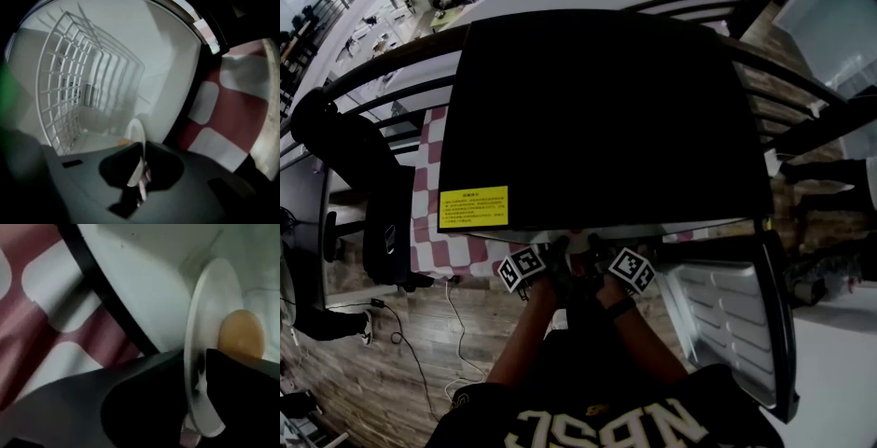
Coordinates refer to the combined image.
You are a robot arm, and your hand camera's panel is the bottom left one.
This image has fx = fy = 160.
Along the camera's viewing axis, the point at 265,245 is 15.6 centimeters out.
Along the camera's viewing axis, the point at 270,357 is 28.3 centimeters out.
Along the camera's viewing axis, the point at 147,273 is 8.2 centimeters out.
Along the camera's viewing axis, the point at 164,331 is 10.3 centimeters out.
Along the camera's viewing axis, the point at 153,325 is 9.7 centimeters out.
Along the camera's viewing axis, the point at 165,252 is 8.2 centimeters out.
